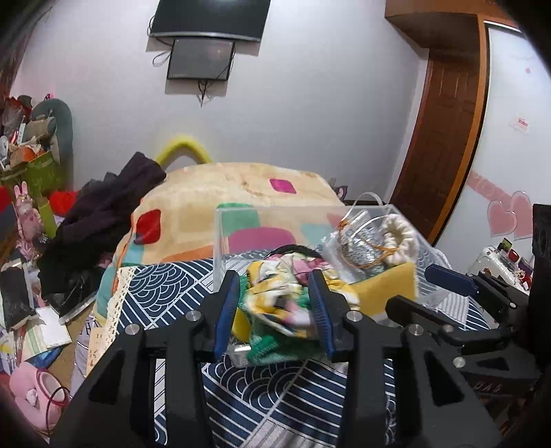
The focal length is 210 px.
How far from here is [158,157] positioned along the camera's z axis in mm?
1253

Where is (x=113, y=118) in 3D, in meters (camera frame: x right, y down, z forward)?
(-1.093, -0.700, 0.979)

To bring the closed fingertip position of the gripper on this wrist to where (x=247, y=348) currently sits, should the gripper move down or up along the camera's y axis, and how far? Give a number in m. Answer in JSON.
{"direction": "down", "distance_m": 0.046}

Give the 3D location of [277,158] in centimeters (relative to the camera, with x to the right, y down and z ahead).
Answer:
(1.0, -49.6, 159.8)

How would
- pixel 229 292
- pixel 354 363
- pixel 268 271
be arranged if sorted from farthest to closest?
pixel 268 271
pixel 229 292
pixel 354 363

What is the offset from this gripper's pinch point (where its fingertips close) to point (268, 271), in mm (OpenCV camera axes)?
(-5, -1, 14)

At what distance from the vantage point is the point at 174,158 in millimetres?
1306

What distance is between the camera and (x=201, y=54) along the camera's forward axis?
926mm

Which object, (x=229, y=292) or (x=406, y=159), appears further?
(x=406, y=159)

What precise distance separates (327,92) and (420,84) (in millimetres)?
1233

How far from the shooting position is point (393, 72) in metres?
1.40

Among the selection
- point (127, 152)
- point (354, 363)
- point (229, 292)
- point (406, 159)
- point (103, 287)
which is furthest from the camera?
point (406, 159)

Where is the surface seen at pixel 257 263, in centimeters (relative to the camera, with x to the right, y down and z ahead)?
(-1.4, 3.0, 15.5)

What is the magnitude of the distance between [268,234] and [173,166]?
1354mm

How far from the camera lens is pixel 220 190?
0.57 meters

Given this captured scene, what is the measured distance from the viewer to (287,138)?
5.005 feet

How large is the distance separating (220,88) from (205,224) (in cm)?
113.3

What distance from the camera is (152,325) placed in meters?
0.17

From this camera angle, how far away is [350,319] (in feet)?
0.24

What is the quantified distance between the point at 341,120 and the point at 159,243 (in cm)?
165.4

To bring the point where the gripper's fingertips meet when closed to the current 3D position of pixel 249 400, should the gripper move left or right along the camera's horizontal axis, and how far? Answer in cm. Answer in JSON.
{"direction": "left", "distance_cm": 2.4}

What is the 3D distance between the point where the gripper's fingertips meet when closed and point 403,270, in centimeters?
12.4

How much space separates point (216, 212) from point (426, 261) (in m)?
0.27

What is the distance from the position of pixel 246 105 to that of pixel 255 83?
173 mm

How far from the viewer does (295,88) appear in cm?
130.9

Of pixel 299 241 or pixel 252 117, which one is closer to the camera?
pixel 299 241
